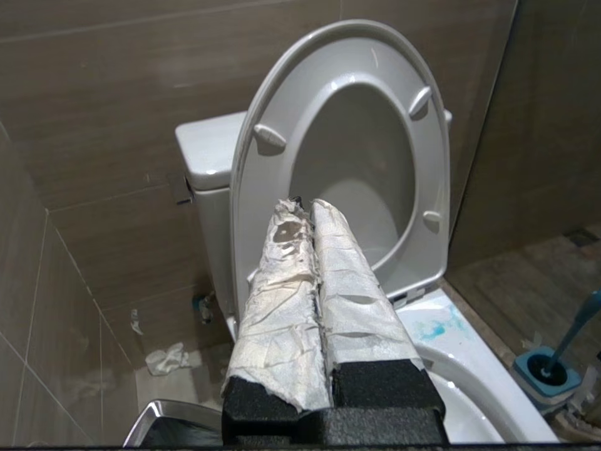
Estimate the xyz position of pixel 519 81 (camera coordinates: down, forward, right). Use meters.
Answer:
(-0.312, 0.921, 0.472)

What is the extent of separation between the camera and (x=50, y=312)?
0.64m

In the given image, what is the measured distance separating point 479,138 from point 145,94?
787mm

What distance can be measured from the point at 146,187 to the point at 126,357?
1.803ft

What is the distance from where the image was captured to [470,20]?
0.89 m

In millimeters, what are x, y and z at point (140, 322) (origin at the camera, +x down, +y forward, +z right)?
(257, 1031, -422)

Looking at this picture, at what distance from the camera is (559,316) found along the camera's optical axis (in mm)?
939

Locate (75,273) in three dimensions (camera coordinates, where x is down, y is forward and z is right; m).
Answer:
(0.103, 0.831, -0.484)

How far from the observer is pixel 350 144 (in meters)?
0.59

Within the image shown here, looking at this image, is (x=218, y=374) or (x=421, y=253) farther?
(x=218, y=374)

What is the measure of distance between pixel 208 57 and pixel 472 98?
0.63 meters

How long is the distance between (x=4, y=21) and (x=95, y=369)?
2.095 feet

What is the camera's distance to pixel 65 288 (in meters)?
0.74

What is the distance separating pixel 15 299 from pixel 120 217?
328 millimetres

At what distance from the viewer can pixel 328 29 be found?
48.1 centimetres

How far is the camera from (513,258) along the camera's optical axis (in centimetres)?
102.4

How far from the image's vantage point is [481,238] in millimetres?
1115

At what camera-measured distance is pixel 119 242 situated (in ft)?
2.83

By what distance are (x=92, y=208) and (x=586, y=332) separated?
1.04 meters

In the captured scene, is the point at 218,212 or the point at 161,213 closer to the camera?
the point at 218,212
